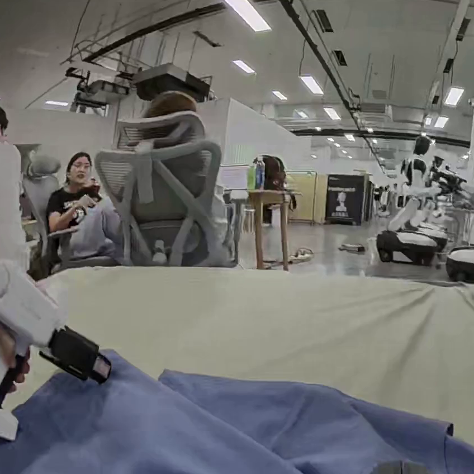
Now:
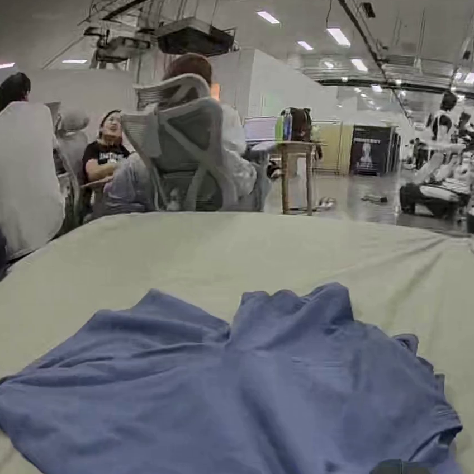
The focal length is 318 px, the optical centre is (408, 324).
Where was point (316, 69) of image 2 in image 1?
[290, 119]
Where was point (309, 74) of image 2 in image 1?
[284, 124]
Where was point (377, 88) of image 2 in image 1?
[349, 136]
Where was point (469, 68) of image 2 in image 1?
[438, 112]
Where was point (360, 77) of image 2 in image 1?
[333, 126]
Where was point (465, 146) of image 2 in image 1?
[441, 190]
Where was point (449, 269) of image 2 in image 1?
[446, 325]
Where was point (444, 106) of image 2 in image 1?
[417, 151]
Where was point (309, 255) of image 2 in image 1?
[280, 319]
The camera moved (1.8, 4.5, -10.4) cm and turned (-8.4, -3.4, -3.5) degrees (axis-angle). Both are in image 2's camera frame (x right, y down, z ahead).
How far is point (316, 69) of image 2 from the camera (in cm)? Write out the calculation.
Same point in image 1: (290, 119)
Lens distortion: too large to triangulate
Depth ≈ 582.8 cm
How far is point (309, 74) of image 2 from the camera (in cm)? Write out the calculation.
Same point in image 1: (284, 124)
Lens distortion: too large to triangulate
Depth ≈ 589.2 cm
